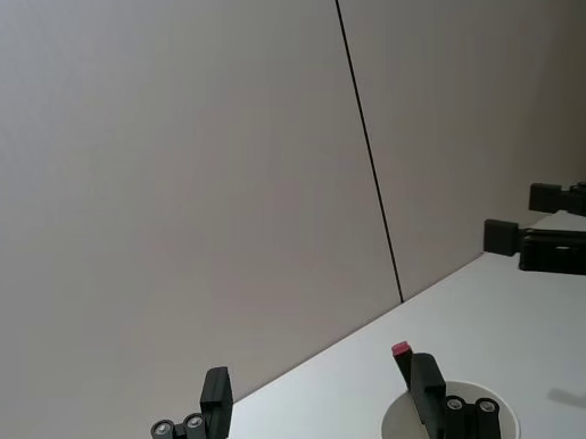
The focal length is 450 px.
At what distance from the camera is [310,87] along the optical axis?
517mm

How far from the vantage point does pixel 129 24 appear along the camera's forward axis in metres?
0.420

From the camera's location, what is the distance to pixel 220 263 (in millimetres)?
500

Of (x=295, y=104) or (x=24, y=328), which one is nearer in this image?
(x=24, y=328)

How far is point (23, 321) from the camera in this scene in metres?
0.417

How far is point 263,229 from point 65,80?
9.66 inches

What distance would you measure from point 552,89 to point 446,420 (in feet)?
2.379

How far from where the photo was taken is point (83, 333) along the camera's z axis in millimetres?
444

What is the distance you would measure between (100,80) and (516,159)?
0.604 metres

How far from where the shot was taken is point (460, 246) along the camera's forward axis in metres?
0.681

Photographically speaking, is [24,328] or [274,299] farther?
[274,299]

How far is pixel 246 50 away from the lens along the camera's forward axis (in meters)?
0.476

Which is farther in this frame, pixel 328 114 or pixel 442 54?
pixel 442 54

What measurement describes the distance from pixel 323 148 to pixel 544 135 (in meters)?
0.422

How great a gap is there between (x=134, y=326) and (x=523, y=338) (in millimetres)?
435

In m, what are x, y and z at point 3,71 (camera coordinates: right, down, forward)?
(-0.244, -0.125, 0.382)

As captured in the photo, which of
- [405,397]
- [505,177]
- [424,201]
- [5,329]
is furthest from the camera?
[505,177]

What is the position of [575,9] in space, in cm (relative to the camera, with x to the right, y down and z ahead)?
(44.9, -33.4, 70.3)

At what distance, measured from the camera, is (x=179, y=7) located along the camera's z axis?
43.9 centimetres

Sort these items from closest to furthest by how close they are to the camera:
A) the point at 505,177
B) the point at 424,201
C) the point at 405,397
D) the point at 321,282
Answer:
the point at 405,397 < the point at 321,282 < the point at 424,201 < the point at 505,177

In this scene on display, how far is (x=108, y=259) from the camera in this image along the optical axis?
444 millimetres

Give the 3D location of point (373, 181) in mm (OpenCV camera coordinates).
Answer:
(105, -49, 582)

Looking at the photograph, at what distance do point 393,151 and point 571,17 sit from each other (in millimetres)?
404
